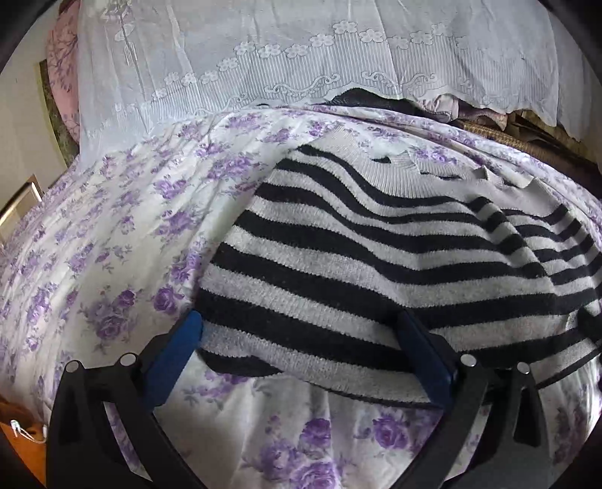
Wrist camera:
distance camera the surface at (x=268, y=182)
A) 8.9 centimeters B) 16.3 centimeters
B) 16.3 centimeters
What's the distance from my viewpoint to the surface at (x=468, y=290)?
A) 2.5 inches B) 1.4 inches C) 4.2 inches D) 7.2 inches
C) 4.2 inches
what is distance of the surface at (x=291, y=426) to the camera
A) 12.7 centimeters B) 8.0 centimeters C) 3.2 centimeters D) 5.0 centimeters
B) 8.0 centimeters
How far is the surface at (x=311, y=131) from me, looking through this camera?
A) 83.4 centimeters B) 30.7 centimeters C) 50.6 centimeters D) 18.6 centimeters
B) 30.7 centimeters
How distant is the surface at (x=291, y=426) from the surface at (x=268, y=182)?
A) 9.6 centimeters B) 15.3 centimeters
B) 15.3 centimeters
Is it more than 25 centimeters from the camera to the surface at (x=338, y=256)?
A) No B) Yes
A) No
